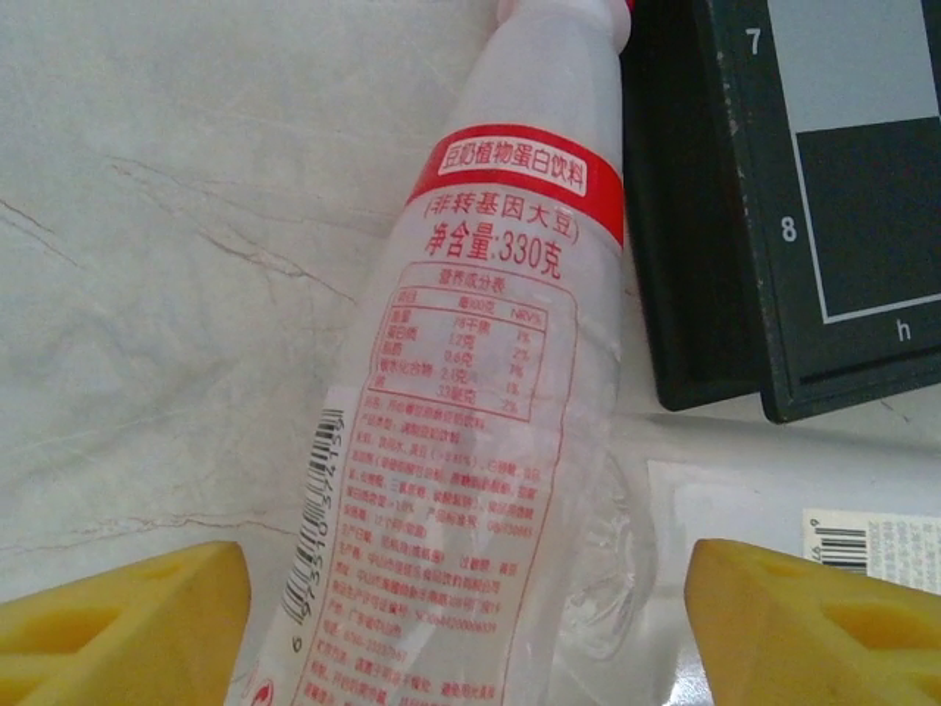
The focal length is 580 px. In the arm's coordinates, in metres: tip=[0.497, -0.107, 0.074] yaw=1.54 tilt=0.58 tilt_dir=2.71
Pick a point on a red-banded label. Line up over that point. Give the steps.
Red-banded label: pixel (493, 427)
Where the gripper would land: (467, 573)
Gap right in the picture ≈ 0.003 m
Gap up in the picture ≈ 0.023 m
Picture right, in the arm's axes = (cos(yaw), sin(yaw)) = (cos(1.54), sin(1.54)) = (0.031, 1.000)
Picture up, in the arm's axes = (-sin(yaw), cos(yaw)) = (-1.000, 0.031)
Move = gap right × picture right + gap up × picture up = 0.003 × (0.031, 1.000) + 0.023 × (-1.000, 0.031) = (-0.023, 0.004) m
Target = tip + move = (0.497, -0.107) + (-0.023, 0.004) = (0.474, -0.103) m
Distance to move = √((-0.023)² + 0.004²) = 0.023 m
Lined up already (within 0.02 m)? 0.023 ≥ 0.02, so no
